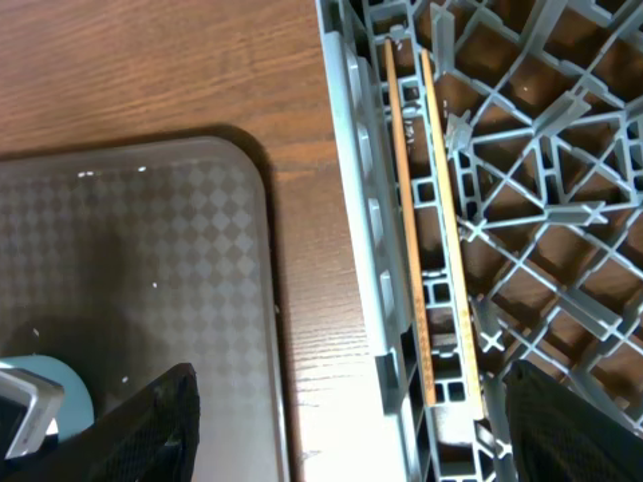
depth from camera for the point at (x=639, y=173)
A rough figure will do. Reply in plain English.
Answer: 24 centimetres or so.
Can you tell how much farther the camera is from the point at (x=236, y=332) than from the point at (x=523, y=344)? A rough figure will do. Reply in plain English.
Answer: It's 8 centimetres deeper.
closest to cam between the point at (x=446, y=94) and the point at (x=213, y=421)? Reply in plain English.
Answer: I'd say the point at (x=446, y=94).
